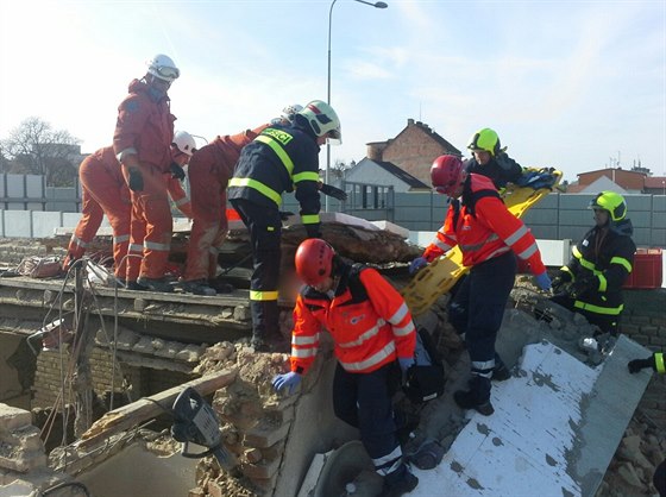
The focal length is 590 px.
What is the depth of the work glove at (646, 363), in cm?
530.1
